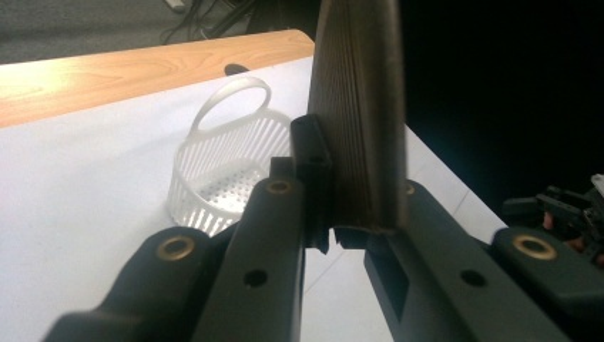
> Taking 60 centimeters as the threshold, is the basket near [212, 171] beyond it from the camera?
No.
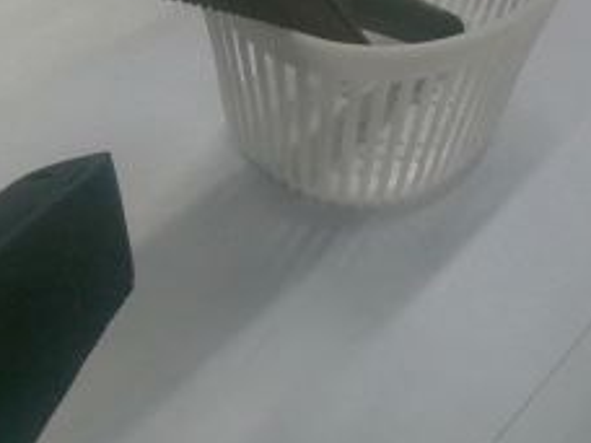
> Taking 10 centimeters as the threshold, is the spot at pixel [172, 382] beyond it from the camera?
Yes.
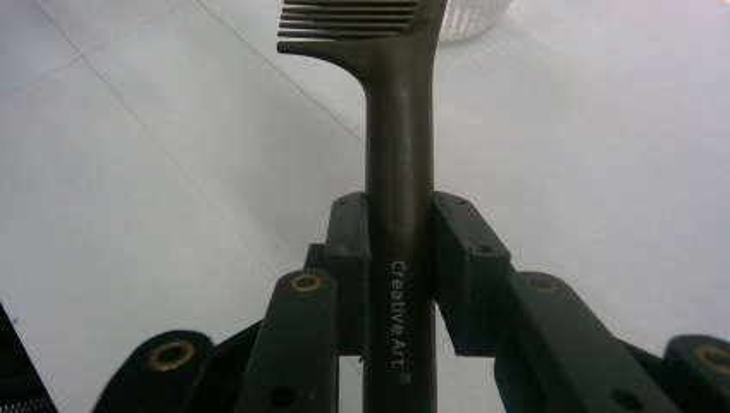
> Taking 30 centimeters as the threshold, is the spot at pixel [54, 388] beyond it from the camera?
No.
